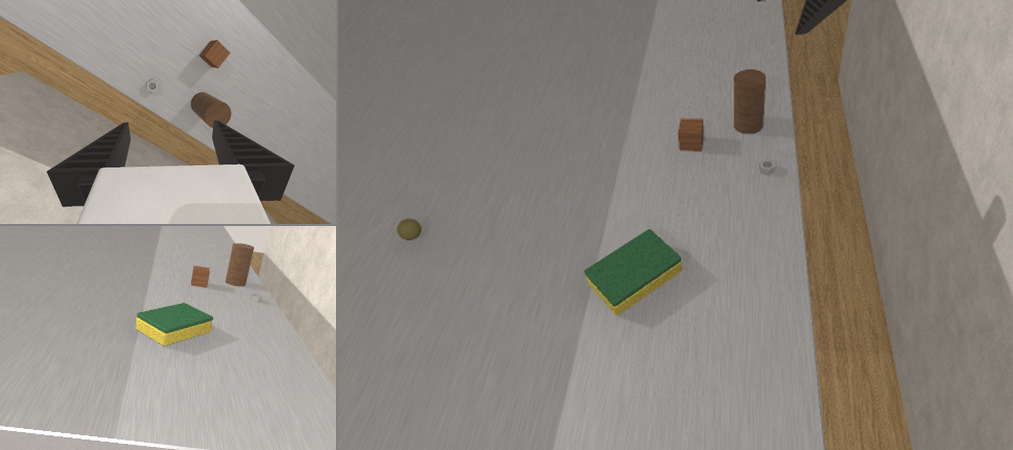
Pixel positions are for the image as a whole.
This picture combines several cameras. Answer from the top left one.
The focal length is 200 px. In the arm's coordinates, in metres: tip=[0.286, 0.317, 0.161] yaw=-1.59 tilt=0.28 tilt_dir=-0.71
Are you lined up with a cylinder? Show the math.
Cylinder: pixel (210, 109)
Spot straight below the gripper: (148, 85)
Error right in the image ≈ 0.087 m
Error up in the image ≈ -0.028 m
Image right, in the arm's axes = (cos(yaw), sin(yaw)) = (cos(-1.59), sin(-1.59)) = (-0.019, -1.000)
Image up, in the arm's axes = (-sin(yaw), cos(yaw)) = (1.000, -0.019)
Move = error right * image right + error up * image up = 0.087 * (-0.019, -1.000) + (-0.028) * (1.000, -0.019) = (-0.030, -0.086) m
New position = tip + move = (0.286, 0.317) + (-0.030, -0.086) = (0.256, 0.231) m
Length of the move = sqrt((-0.030)^2 + (-0.086)^2) = 0.091 m
Lined up (within 0.02 m)? 0.091 >= 0.02, so no
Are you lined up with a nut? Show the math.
Nut: pixel (152, 89)
Spot straight below the gripper: (148, 85)
Error right in the image ≈ 0.006 m
Error up in the image ≈ -0.006 m
Image right, in the arm's axes = (cos(yaw), sin(yaw)) = (cos(-1.59), sin(-1.59)) = (-0.019, -1.000)
Image up, in the arm's axes = (-sin(yaw), cos(yaw)) = (1.000, -0.019)
Move = error right * image right + error up * image up = 0.006 * (-0.019, -1.000) + (-0.006) * (1.000, -0.019) = (-0.006, -0.006) m
New position = tip + move = (0.286, 0.317) + (-0.006, -0.006) = (0.280, 0.311) m
Length of the move = sqrt((-0.006)^2 + (-0.006)^2) = 0.008 m
Lined up (within 0.02 m)? 0.008 < 0.02, so yes
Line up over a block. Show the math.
Block: pixel (214, 53)
Spot straight below the gripper: (148, 85)
Error right in the image ≈ 0.110 m
Error up in the image ≈ 0.051 m
Image right, in the arm's axes = (cos(yaw), sin(yaw)) = (cos(-1.59), sin(-1.59)) = (-0.019, -1.000)
Image up, in the arm's axes = (-sin(yaw), cos(yaw)) = (1.000, -0.019)
Move = error right * image right + error up * image up = 0.110 * (-0.019, -1.000) + 0.051 * (1.000, -0.019) = (0.049, -0.111) m
New position = tip + move = (0.286, 0.317) + (0.049, -0.111) = (0.335, 0.206) m
Length of the move = sqrt(0.049^2 + (-0.111)^2) = 0.121 m
Already lined up (within 0.02 m)? 0.121 >= 0.02, so no
